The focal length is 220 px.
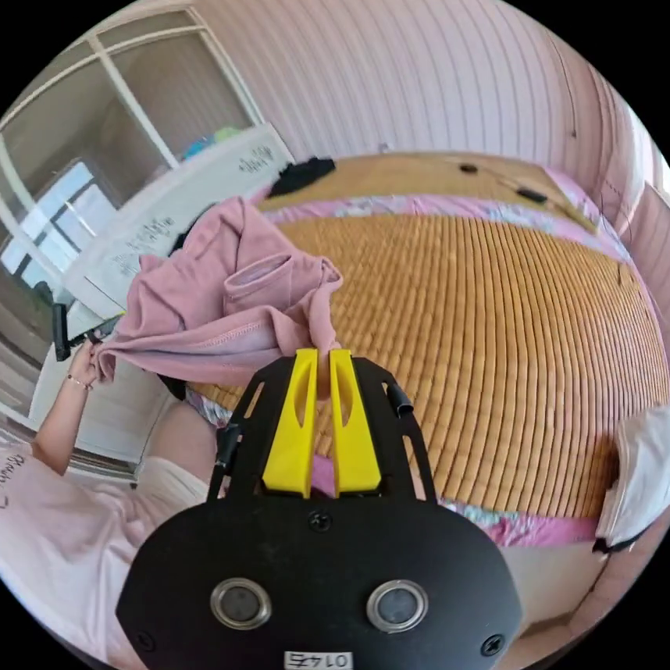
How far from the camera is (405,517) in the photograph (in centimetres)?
4.2

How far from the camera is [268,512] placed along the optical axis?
42 millimetres

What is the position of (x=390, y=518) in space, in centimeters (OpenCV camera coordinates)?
(1.5, 4.5, 4.2)

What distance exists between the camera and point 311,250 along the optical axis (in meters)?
0.68

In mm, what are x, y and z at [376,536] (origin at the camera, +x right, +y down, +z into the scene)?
(11, 47, 38)

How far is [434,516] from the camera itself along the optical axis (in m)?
0.04

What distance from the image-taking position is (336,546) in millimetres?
36

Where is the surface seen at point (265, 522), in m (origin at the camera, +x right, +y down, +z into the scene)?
(-0.016, 0.045, 0.040)

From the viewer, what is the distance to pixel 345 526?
40 mm

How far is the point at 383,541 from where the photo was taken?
37mm

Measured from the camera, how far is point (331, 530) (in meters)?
0.04

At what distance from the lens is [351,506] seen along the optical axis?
45 millimetres
